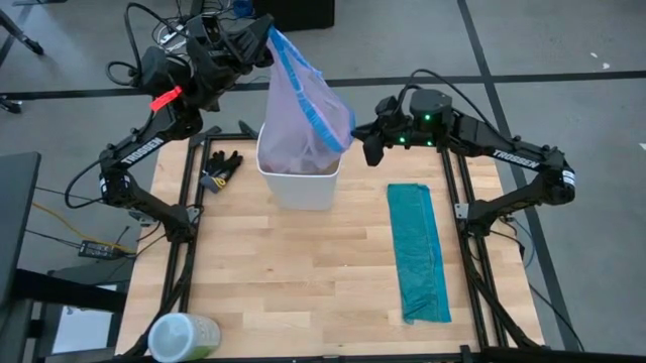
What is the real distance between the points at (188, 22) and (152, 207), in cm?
47.1
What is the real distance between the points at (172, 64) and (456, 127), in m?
0.53
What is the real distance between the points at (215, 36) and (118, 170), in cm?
32.6
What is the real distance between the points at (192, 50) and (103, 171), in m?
0.33
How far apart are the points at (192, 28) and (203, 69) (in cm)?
10.7
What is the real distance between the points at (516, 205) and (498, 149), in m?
0.24
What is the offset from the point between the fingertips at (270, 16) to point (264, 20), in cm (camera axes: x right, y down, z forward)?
-0.7, 0.7, -0.2
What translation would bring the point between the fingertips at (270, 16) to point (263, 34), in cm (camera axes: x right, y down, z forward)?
-1.0, 2.5, 0.6
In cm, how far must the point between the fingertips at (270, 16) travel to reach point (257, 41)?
4.1
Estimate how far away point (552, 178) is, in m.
0.65
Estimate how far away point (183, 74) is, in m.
0.51
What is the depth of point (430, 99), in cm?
61.0
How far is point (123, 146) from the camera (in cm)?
60.9
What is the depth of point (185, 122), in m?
0.57
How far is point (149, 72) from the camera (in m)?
0.48
